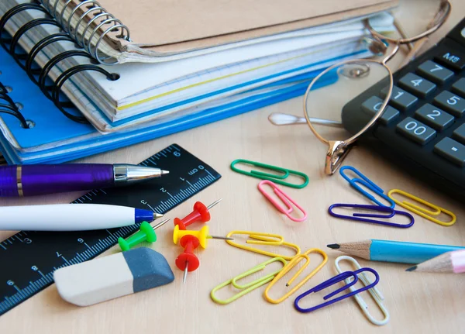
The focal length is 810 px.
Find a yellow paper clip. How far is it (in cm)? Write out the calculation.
Pixel: (248, 285)
Edges: (213, 300), (285, 261)
Apparent size = √((285 - 213)² + (300 - 261)²) = 82 px
Actual size ≈ 2.5 cm
Depth = focal length × actual size / apparent size = 810 × 2.5 / 82 = 24.7 cm
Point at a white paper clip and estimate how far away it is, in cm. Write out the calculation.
Pixel: (371, 291)
Edges: (341, 256), (385, 324)
Apparent size = √((385 - 341)² + (324 - 256)²) = 81 px
Actual size ≈ 2.5 cm
Depth = focal length × actual size / apparent size = 810 × 2.5 / 81 = 25.0 cm
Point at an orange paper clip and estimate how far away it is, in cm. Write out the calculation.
Pixel: (263, 241)
Edges: (226, 235), (299, 250)
Apparent size = √((299 - 226)² + (250 - 235)²) = 75 px
Actual size ≈ 2.4 cm
Depth = focal length × actual size / apparent size = 810 × 2.4 / 75 = 25.9 cm
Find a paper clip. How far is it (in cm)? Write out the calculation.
Pixel: (374, 208)
Edges: (328, 208), (414, 220)
Apparent size = √((414 - 328)² + (220 - 208)²) = 87 px
Actual size ≈ 2.9 cm
Depth = focal length × actual size / apparent size = 810 × 2.9 / 87 = 27.0 cm
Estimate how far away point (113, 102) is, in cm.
27.9
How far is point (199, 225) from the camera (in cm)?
26.7
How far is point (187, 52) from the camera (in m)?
0.292
